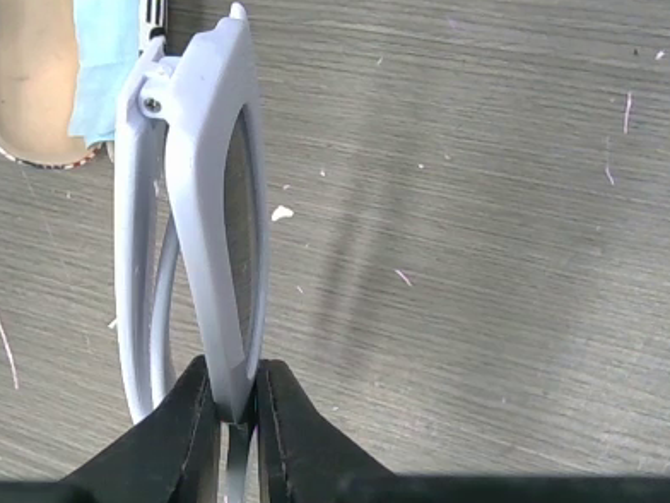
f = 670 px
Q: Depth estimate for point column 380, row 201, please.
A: About 12.4 inches
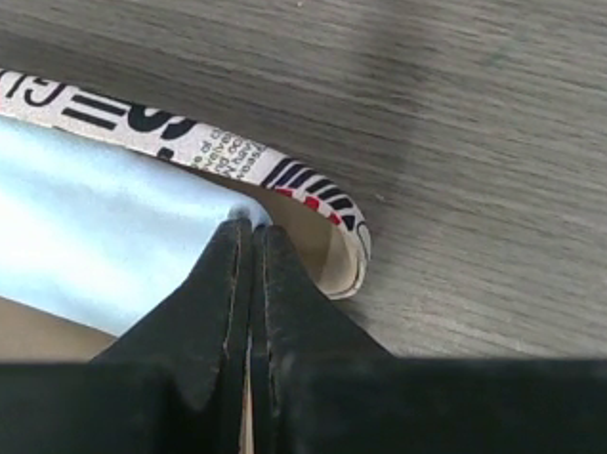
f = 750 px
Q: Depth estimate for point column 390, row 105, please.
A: About 7.6 inches
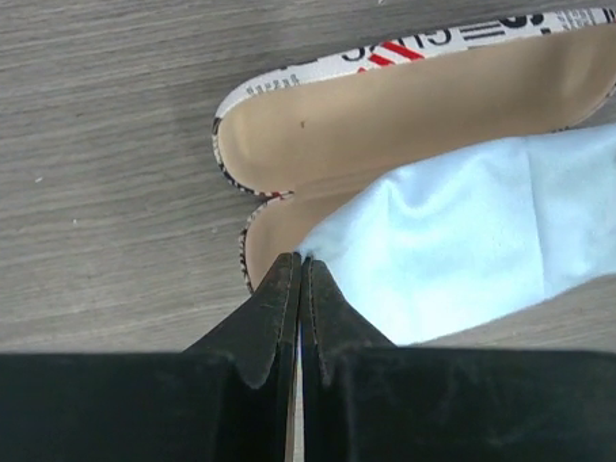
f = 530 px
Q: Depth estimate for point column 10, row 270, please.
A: About 8.8 inches
